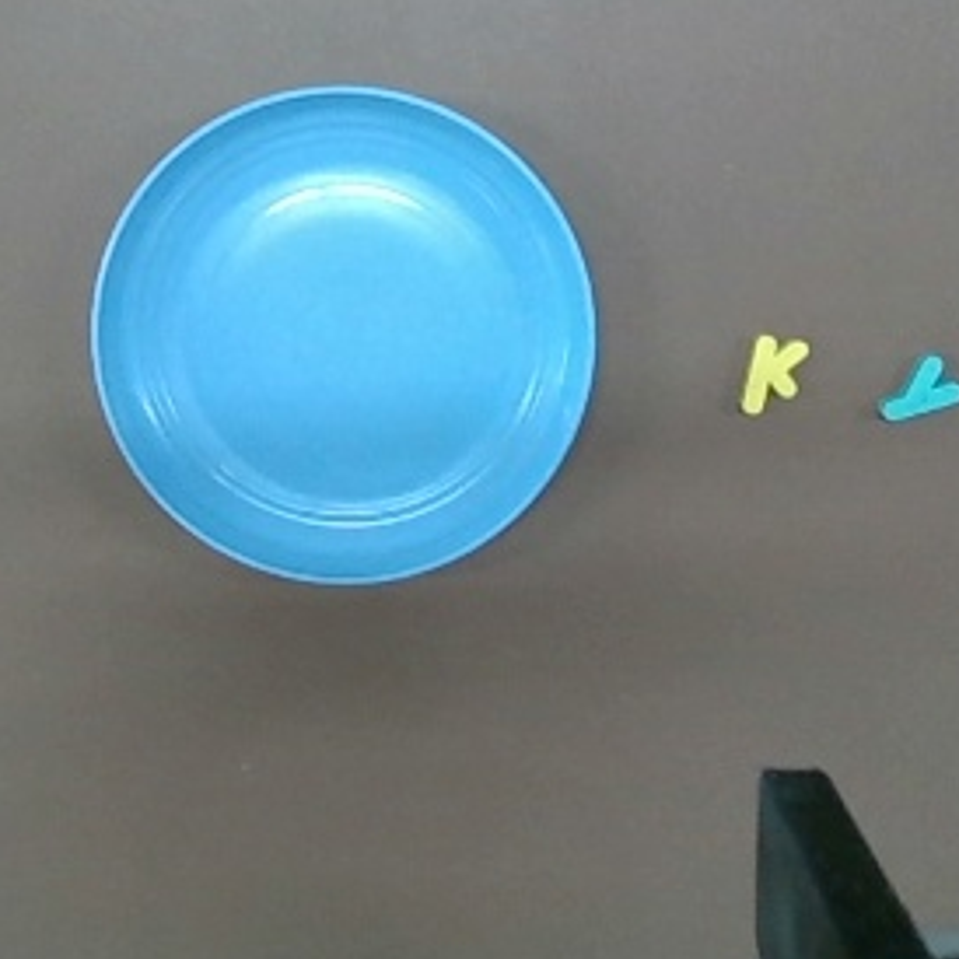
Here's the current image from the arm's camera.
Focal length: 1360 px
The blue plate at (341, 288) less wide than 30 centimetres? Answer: yes
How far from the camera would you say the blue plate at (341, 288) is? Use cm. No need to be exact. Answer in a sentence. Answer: From where the picture was taken, the blue plate at (341, 288) is about 55 centimetres away.
